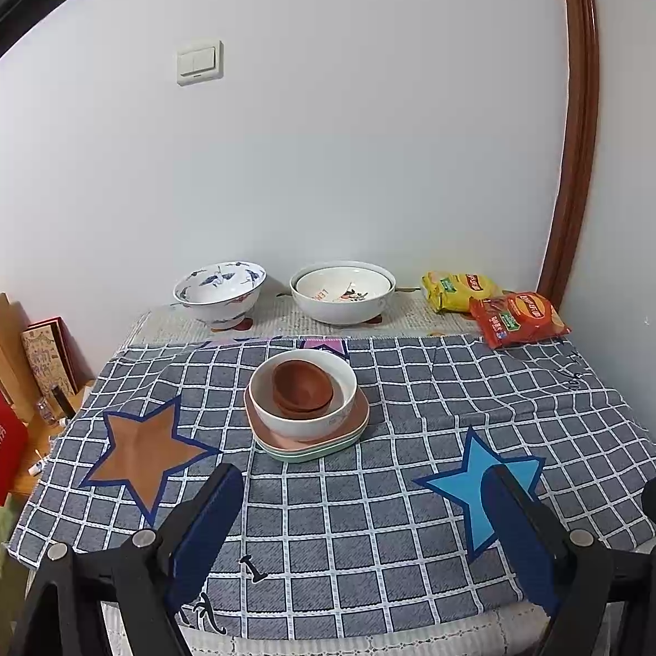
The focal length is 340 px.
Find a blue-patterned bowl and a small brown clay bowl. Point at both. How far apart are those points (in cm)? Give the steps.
Blue-patterned bowl: pixel (230, 287), depth ~ 65.3 cm
Small brown clay bowl: pixel (301, 385), depth ~ 40.7 cm
Offset across the image ~ 27.8 cm
Depth offset = 65.3 - 40.7 = 24.6 cm
Straight-line distance = sqrt(offset across the image**2 + depth offset**2) = sqrt(27.8**2 + 24.6**2) = 37.1 cm
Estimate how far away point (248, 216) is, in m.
0.606
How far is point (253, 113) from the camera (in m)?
0.477
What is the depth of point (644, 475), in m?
0.341
